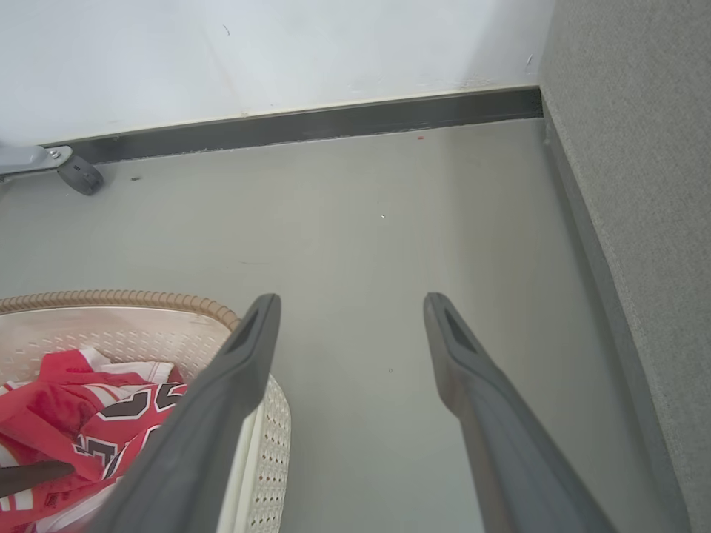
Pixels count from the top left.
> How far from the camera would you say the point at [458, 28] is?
approx. 0.425 m
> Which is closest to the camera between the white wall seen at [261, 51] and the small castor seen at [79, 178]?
the white wall
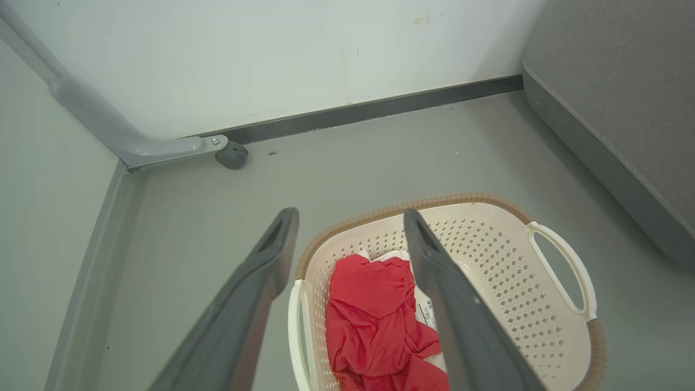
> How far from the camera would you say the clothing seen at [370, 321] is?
approx. 0.350 m
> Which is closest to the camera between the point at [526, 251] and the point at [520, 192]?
the point at [526, 251]
